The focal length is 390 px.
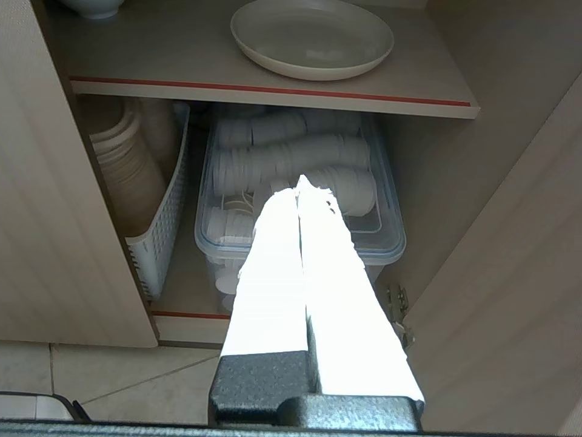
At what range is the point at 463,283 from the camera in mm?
469

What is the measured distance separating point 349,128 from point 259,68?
12.82 inches

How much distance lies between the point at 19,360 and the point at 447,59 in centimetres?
86.1

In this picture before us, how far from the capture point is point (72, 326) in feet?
1.999

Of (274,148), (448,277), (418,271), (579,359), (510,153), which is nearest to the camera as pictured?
(579,359)

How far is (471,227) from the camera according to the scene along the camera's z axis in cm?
45.3

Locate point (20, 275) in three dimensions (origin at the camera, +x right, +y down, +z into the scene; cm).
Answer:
(-36.0, 7.6, 49.0)

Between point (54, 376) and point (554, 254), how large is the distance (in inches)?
30.49

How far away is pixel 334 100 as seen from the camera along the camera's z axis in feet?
1.438

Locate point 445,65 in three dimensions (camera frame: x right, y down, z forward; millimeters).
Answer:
(194, -192, 504)

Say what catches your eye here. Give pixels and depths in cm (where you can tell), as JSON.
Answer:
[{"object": "white slotted basket", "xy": [158, 207], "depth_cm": 62.2}, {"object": "off-white dish", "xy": [312, 37], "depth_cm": 51.9}, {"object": "clear lidded bin", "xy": [365, 233]}]

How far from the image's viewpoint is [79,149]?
336 millimetres

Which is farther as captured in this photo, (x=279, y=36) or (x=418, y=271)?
(x=418, y=271)

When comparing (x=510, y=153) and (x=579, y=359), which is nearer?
(x=579, y=359)

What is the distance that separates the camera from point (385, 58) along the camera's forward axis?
19.76 inches

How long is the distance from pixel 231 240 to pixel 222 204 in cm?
8.2

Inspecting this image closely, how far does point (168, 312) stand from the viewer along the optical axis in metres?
0.658

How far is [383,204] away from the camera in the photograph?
24.76 inches
